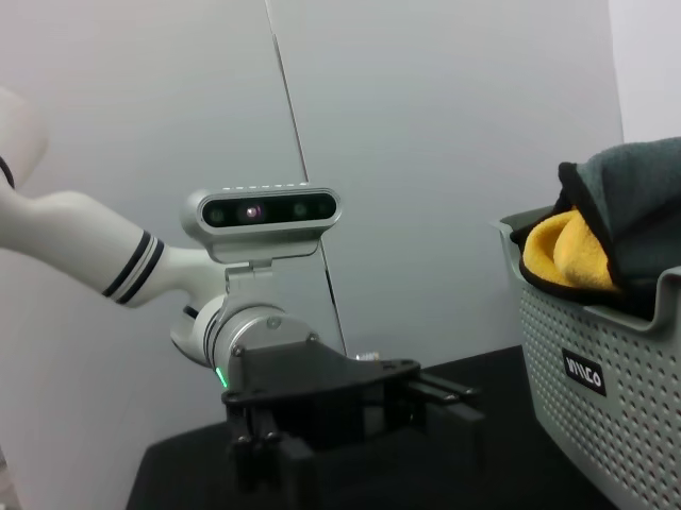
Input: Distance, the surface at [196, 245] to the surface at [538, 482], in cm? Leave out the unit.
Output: 41.6
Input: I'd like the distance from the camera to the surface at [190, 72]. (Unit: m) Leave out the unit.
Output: 0.662
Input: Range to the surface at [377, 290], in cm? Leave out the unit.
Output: 75.8
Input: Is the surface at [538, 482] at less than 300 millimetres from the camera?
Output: No
